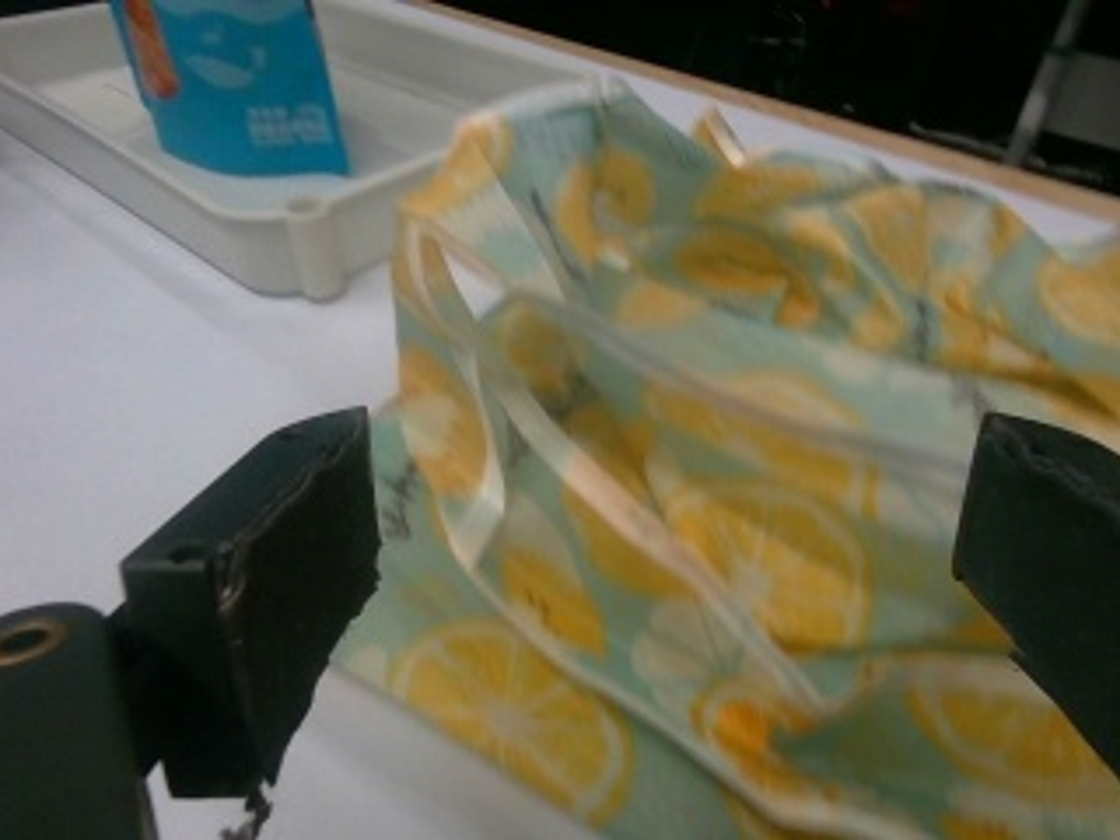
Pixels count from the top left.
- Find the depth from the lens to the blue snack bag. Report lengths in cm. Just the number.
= 33.7
